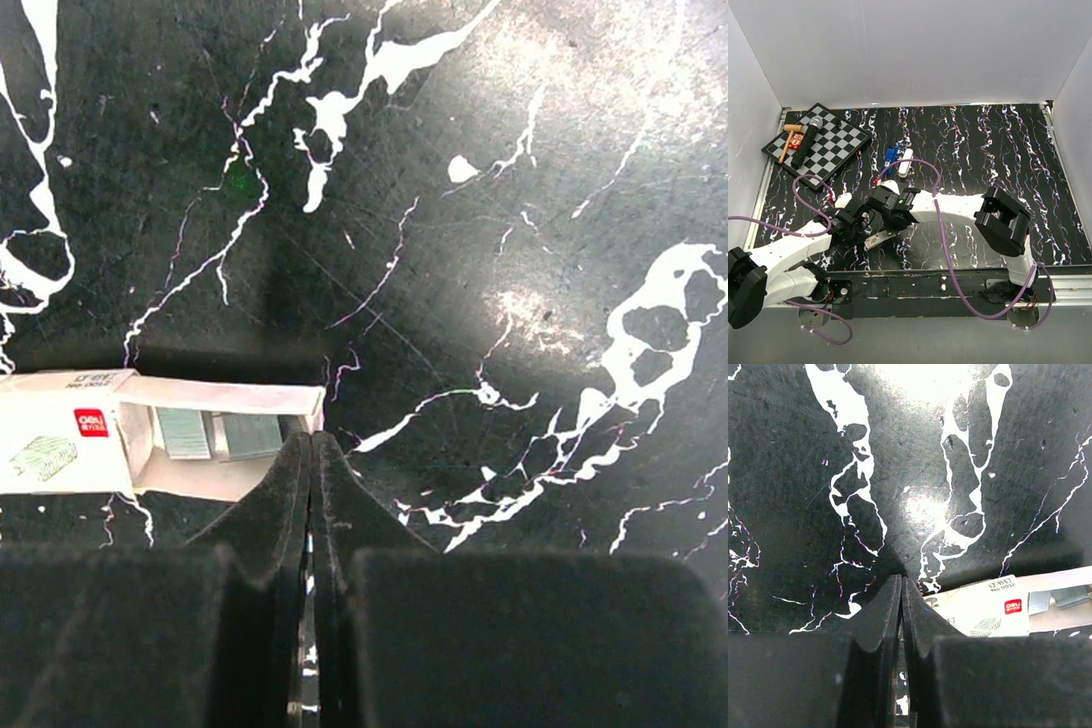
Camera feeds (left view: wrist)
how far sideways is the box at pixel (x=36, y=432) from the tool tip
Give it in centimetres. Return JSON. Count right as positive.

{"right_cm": -7.1}

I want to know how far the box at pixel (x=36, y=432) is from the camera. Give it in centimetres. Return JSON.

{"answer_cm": 15.3}

